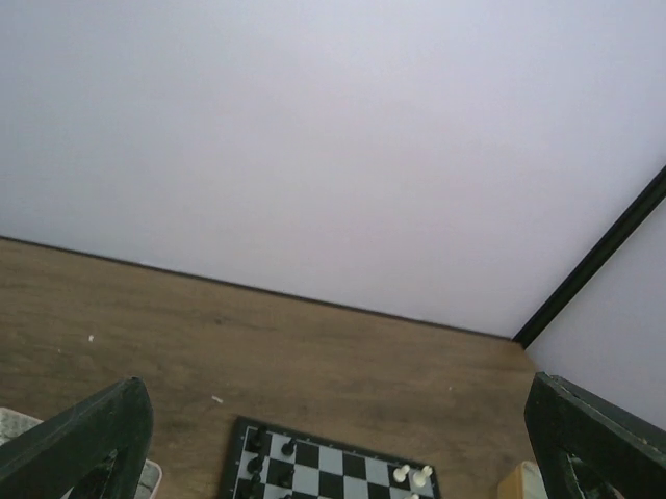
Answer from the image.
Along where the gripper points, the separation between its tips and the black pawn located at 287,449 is 0.27 m.
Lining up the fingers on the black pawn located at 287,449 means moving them 0.06 m to the left and 0.35 m down.
